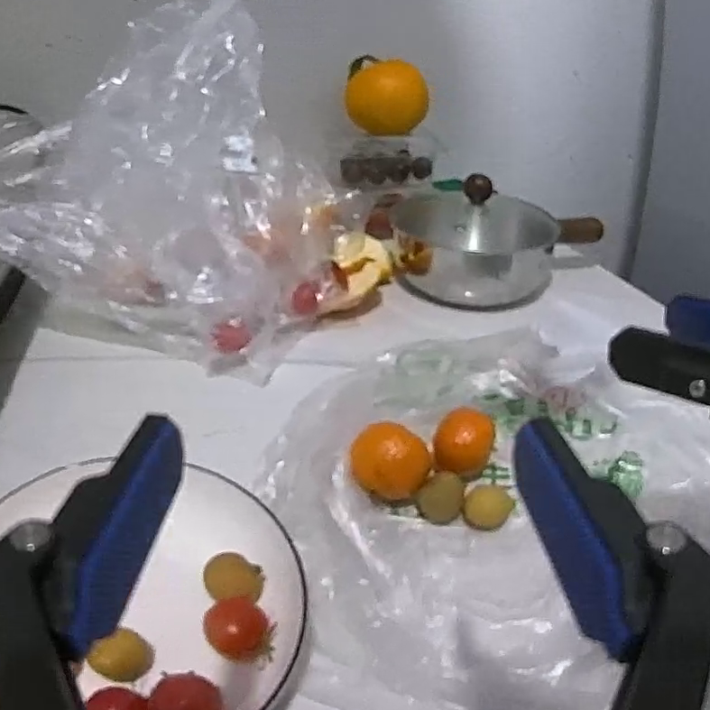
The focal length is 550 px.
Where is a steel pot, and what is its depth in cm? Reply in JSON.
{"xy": [470, 249], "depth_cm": 46.4}
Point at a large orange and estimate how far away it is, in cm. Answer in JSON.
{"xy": [390, 460], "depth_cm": 27.3}
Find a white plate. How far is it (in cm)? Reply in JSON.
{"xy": [214, 518], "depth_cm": 25.4}
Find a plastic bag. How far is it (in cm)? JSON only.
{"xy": [445, 631], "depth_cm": 20.8}
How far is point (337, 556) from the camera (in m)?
0.226
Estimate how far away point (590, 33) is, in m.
0.758
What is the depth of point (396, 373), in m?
0.322
